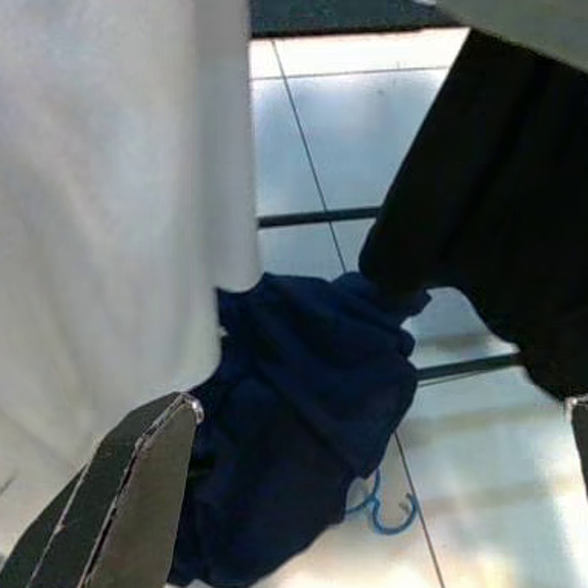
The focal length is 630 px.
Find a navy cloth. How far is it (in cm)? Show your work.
Position in the image: (300, 415)
Edges: (278, 567), (320, 278)
Span in the image = sqrt((320 - 278)^2 + (567 - 278)^2) = 292 px
Physical span ≈ 32.7 cm
Depth = focal length * physical span / span in the image = 630 * 32.7 / 292 = 70.6 cm
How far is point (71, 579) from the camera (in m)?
0.066
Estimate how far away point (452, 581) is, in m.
0.728
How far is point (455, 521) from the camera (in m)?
0.762
